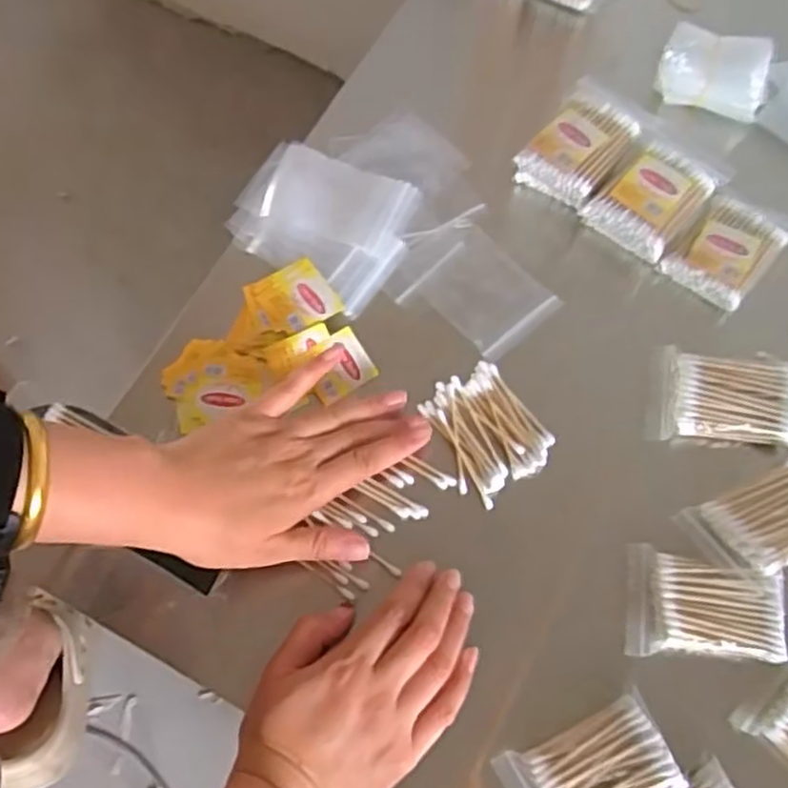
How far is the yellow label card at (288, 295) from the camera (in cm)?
51.4
